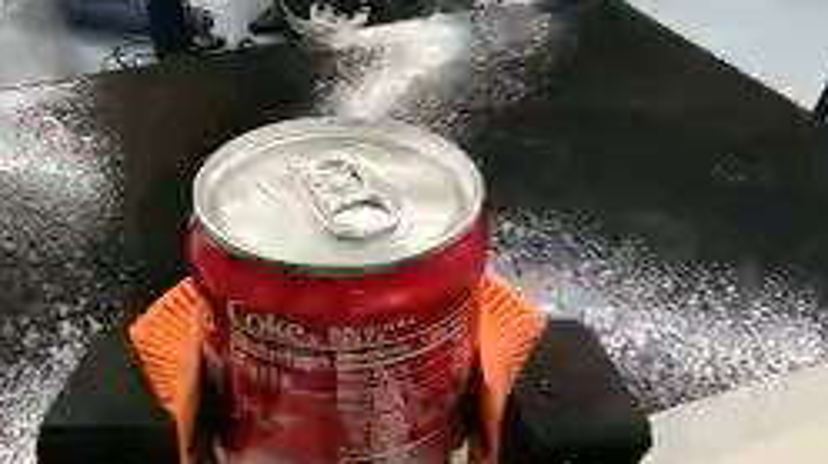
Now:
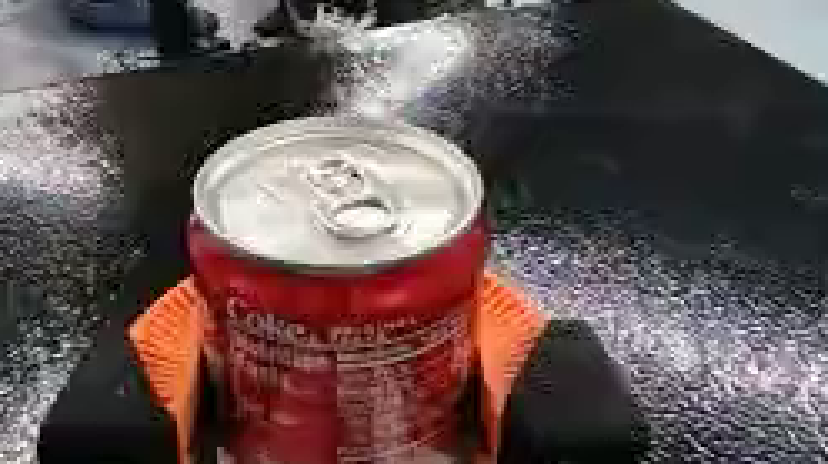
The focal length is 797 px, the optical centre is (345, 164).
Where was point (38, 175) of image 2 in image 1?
[42, 173]
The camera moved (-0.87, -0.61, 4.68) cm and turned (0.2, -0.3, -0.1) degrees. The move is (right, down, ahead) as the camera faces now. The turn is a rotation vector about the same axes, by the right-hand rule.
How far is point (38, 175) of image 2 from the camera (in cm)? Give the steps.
Match in image 1: (42, 173)
Lens distortion: small
With the camera's turn undone = (42, 173) rotated by (-0.2, 0.3, 0.1) degrees = (47, 175)
Disparity in x = 47 − 38 = 9 px, too small to triangulate
Estimated depth ≈ 35.8 cm
